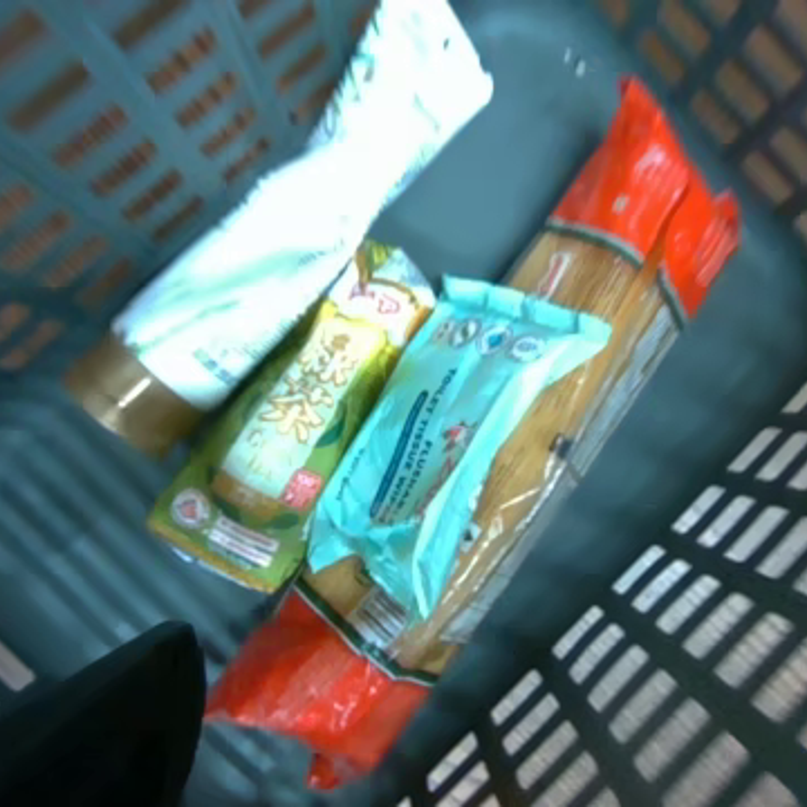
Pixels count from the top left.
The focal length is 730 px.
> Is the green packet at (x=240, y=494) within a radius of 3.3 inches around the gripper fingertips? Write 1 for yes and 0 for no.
0
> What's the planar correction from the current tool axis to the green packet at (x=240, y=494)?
3.9 inches left, 2.8 inches down
